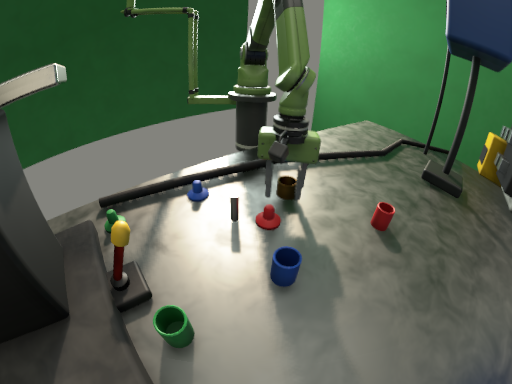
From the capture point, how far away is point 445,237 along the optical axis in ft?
1.230

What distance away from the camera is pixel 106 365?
143 millimetres

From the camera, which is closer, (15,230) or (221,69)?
(15,230)

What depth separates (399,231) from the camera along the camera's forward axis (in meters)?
0.397

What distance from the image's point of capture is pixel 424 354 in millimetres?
183

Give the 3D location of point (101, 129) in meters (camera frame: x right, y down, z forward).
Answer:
(-2.530, -1.023, 2.928)

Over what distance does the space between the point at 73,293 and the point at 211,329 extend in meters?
0.195

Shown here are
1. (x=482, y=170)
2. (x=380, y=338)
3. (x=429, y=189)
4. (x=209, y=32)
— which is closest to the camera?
(x=380, y=338)

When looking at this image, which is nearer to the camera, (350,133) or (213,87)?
(350,133)

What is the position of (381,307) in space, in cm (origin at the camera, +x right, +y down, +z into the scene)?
(18.4, 17.0, 25.9)

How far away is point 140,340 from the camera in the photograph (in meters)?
0.209

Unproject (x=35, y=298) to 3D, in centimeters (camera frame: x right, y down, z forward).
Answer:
(-23.6, 11.4, 13.3)

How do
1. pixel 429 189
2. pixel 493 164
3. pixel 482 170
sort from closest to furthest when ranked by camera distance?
1. pixel 429 189
2. pixel 493 164
3. pixel 482 170

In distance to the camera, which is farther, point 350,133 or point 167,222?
point 350,133

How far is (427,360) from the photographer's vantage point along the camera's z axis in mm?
174

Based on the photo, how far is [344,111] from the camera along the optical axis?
2153 millimetres

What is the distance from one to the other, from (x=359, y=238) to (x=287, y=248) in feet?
0.559

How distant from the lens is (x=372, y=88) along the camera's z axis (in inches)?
71.05

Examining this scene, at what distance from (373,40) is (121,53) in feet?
11.297

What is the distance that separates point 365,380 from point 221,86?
4595 millimetres

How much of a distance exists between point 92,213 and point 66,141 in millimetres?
3543

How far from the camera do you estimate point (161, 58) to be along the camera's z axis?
3.026 meters

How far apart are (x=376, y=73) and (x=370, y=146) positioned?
147.8 centimetres
